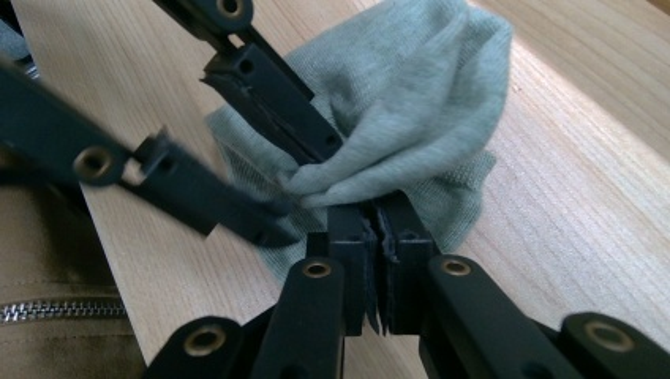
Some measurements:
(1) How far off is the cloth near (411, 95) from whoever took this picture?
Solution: roughly 2.9 in
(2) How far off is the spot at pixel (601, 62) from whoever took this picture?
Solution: roughly 4.8 in
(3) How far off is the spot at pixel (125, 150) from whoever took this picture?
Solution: roughly 2.8 in
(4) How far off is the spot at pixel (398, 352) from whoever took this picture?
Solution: roughly 4.1 in
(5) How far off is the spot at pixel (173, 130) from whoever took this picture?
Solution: roughly 5.5 in
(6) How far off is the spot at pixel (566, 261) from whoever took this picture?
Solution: roughly 4.1 in
